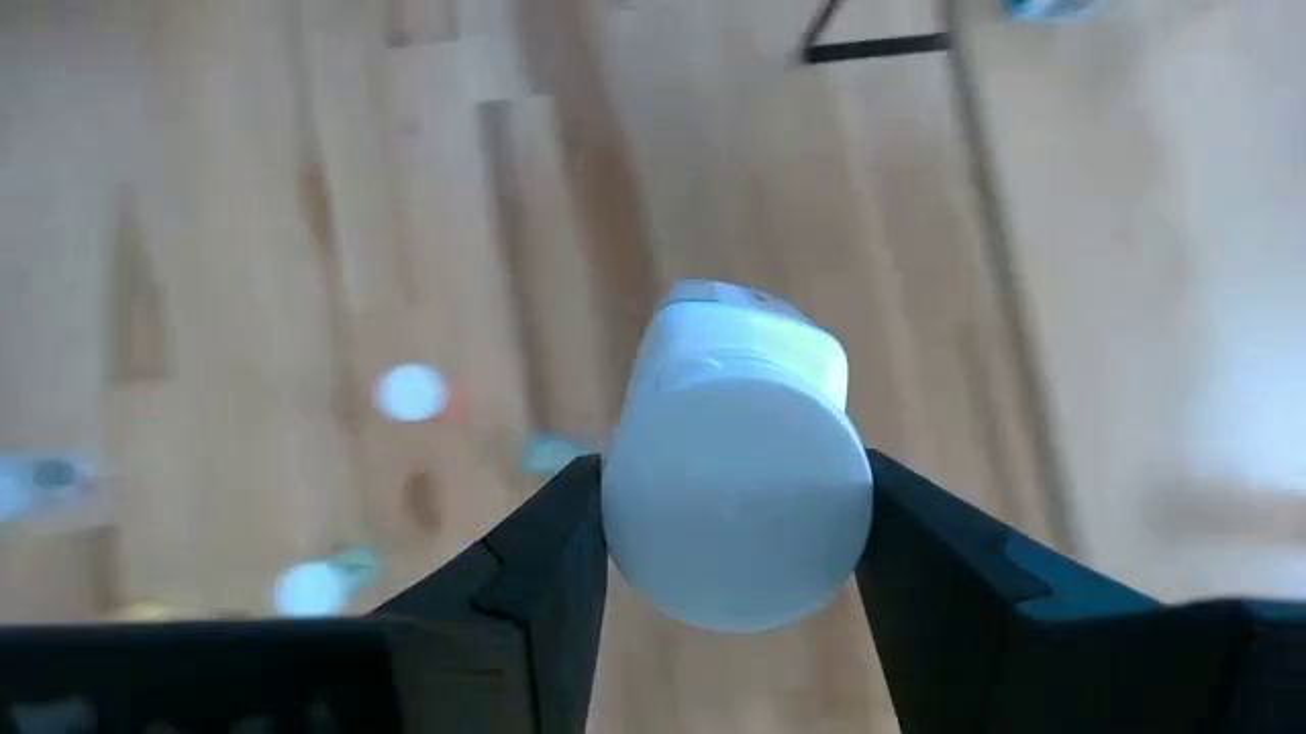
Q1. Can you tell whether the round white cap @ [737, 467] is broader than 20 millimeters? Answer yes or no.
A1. yes

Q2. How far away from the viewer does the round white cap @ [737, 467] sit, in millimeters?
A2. 89

